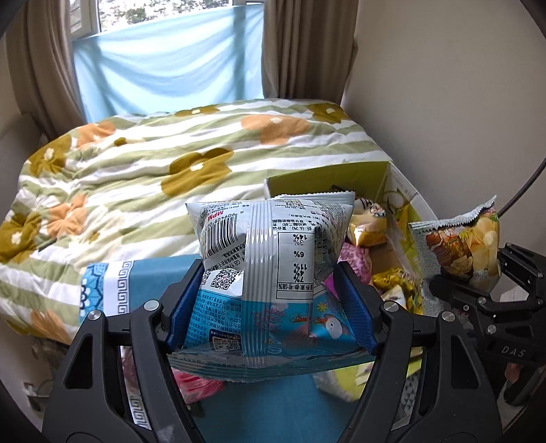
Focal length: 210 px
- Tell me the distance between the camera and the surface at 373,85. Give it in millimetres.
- Around 934 millimeters.
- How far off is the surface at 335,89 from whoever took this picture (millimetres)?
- Around 1214 millimeters.
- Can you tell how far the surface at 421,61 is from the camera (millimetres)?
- Around 554 millimeters.
